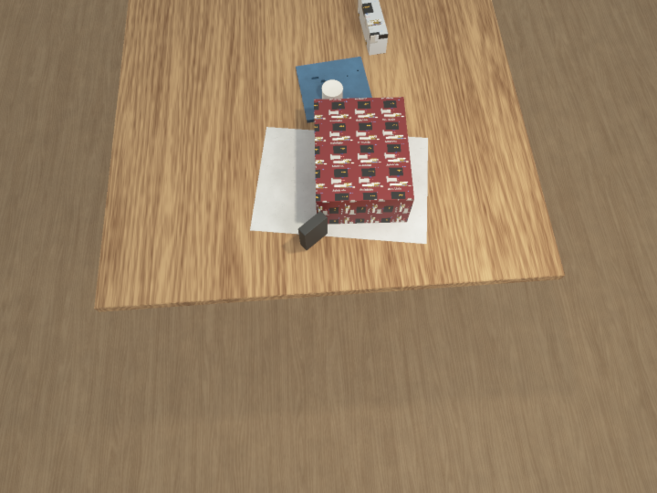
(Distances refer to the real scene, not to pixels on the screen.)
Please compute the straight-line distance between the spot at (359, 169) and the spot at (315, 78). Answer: about 346 mm
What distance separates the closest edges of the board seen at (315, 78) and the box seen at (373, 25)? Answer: about 24 mm
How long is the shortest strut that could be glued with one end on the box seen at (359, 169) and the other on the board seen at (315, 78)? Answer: about 20 mm
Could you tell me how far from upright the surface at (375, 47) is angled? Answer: about 0°
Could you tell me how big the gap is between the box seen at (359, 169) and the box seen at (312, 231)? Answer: about 6 mm
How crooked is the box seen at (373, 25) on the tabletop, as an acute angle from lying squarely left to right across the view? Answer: about 80°
